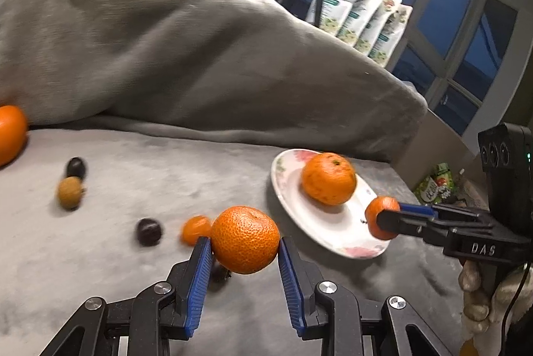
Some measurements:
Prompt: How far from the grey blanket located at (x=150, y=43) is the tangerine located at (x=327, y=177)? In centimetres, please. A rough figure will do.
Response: About 25 cm apart.

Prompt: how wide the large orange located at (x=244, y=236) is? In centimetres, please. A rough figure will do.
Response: Something like 3 cm.

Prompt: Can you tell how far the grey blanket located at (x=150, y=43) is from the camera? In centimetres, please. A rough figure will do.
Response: About 20 cm.

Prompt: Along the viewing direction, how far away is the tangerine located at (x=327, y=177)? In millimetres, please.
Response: 263 mm.

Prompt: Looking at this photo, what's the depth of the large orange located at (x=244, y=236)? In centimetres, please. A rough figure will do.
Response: It's roughly 11 cm from the lens.

